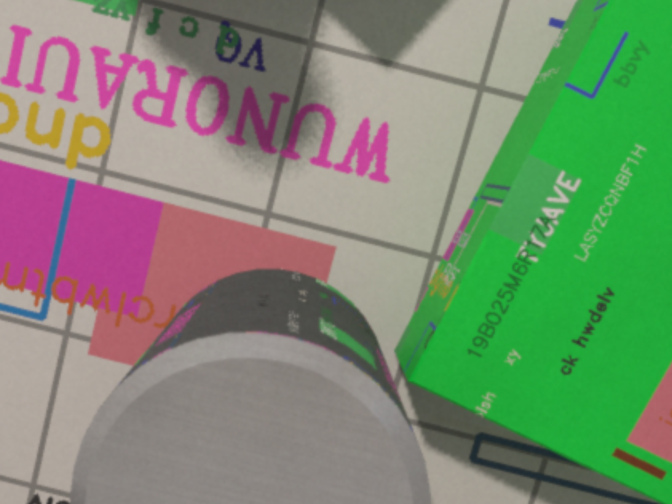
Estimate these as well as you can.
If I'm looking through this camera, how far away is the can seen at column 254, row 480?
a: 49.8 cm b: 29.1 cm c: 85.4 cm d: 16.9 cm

d

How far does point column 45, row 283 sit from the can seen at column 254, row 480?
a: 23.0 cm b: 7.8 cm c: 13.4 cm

c

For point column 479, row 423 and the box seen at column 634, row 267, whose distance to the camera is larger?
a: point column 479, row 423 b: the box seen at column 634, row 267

a

